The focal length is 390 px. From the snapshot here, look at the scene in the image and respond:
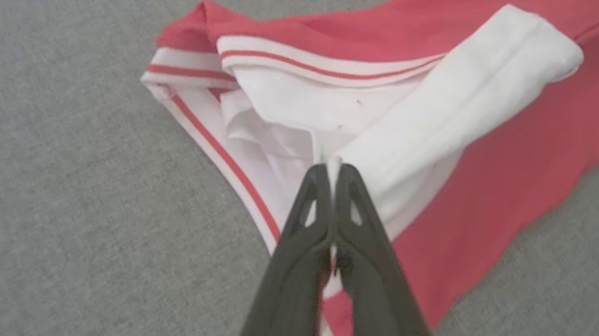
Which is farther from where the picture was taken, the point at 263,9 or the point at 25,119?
the point at 263,9

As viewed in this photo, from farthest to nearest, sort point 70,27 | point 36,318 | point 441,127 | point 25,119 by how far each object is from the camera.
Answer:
1. point 70,27
2. point 25,119
3. point 36,318
4. point 441,127

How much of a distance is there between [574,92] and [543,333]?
13.5 centimetres

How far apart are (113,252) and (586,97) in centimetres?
25.8

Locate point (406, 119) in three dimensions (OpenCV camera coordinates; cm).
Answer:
(3.6, -1.6, 12.5)

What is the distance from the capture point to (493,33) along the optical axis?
0.469ft

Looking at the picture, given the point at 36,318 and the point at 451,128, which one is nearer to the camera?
the point at 451,128

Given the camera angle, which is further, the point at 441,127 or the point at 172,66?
the point at 172,66

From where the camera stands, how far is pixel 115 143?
18.2 centimetres

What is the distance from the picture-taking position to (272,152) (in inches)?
6.72

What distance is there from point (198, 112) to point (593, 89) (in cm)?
22.4

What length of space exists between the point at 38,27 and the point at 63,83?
0.043 metres

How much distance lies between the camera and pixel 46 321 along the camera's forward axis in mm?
153

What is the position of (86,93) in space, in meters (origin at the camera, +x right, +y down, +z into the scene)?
(-0.102, -0.036, 0.192)

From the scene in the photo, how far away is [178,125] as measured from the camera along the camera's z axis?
189 mm

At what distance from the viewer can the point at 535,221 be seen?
193 mm

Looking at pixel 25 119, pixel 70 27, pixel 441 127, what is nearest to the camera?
pixel 441 127

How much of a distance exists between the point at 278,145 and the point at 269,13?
0.099 meters

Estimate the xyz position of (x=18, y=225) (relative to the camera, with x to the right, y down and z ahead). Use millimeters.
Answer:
(-113, 23, 165)

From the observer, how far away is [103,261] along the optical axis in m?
0.163

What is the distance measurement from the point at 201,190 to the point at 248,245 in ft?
0.107

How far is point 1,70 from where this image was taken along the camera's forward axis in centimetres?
19.4

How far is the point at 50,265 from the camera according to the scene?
0.160 metres
